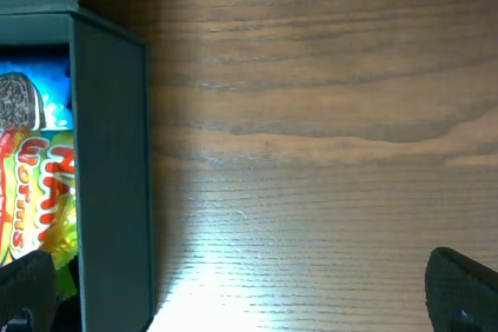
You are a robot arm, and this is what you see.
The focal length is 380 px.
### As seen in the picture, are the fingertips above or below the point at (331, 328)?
above

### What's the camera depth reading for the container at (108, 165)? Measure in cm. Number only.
19.0

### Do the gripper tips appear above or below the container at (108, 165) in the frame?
below

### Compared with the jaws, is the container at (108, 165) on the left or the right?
left

